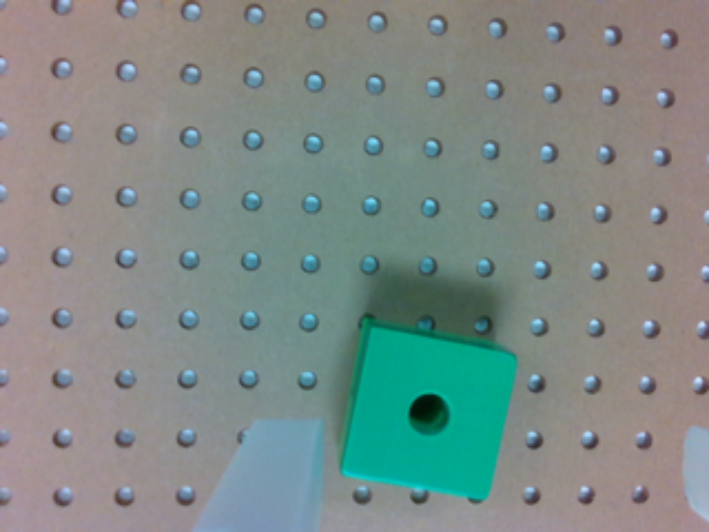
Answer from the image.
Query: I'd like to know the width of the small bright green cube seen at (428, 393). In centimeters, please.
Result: 6.2 cm
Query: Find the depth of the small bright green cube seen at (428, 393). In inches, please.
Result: 10.5 in
